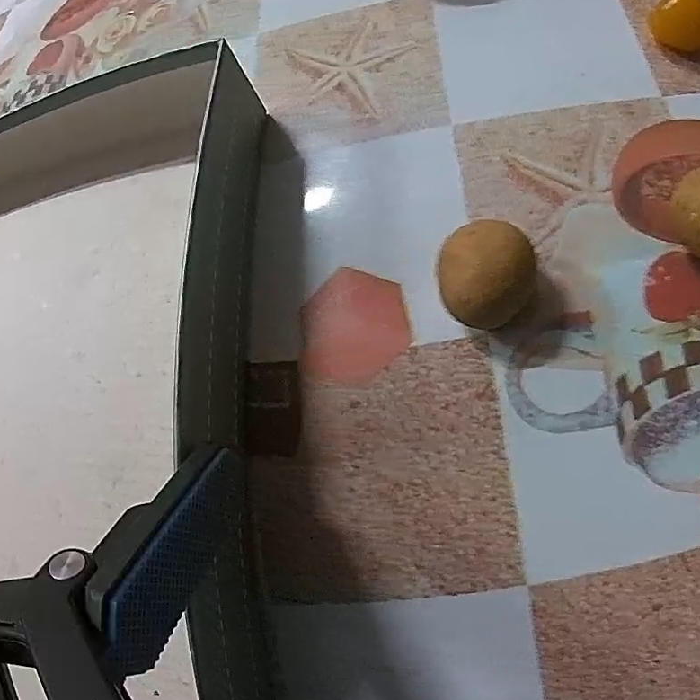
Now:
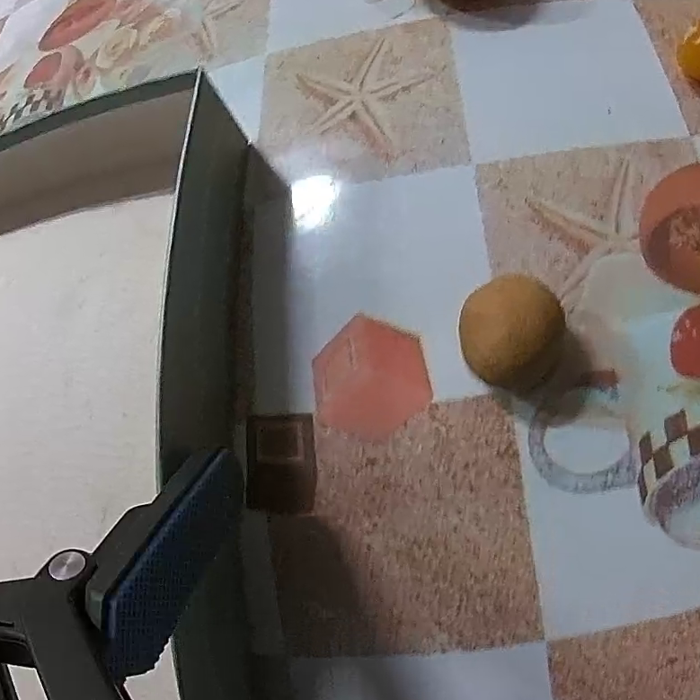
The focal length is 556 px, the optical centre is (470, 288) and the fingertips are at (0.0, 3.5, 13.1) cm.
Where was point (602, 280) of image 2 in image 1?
[576, 229]
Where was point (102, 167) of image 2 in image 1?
[110, 141]
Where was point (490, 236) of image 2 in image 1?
[467, 190]
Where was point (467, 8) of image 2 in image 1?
out of view
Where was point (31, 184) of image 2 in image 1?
[42, 159]
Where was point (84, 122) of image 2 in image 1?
[97, 96]
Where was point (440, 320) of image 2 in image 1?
[420, 270]
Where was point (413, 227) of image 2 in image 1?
[394, 184]
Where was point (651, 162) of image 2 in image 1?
[623, 120]
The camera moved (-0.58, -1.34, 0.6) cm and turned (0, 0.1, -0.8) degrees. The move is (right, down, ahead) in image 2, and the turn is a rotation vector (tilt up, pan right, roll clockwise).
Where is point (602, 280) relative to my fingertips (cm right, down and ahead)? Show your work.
Match in image 1: (576, 229)
Lens distortion: small
With the camera's turn undone = (576, 229) rotated by (0, -0.1, 0.8) degrees = (576, 230)
Disparity in y = 230 − 280 = -50 px
Pixels from centre = 230 − 288 = -58 px
Depth = (focal length × move down − pixels from centre × move ahead) ÷ disparity = (556 × (-1.34) − (-58) × 0.6) ÷ (-50) = (-745.04 − (-34.8)) ÷ (-50) = -710.24 ÷ (-50) = 14.2 cm
Right of the camera = (x − centre x) × depth ÷ focal length = (602 − 470) × 14.2 ÷ 556 = 3.4 cm
Down from the camera = (y − centre y) × depth ÷ focal length = (280 − 288) × 14.2 ÷ 556 = -0.2 cm
From the fingertips = (right, down, depth) − fingertips = (3.4, -0.2, 14.2) − (0.0, 3.5, 13.1) = (3.4, -3.7, 1.1) cm
Between the fingers? no
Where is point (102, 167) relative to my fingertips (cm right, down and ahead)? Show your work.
Match in image 1: (110, 141)
Lens distortion: too large to triangulate
Depth by eye ≈ 16.1 cm
Right of the camera ≈ -12.9 cm
Down from the camera ≈ -4.3 cm
From the fingertips = (right, down, depth) − fingertips = (-12.9, -4.3, 16.1) − (0.0, 3.5, 13.1) = (-12.9, -7.8, 3.0) cm
Between the fingers? no
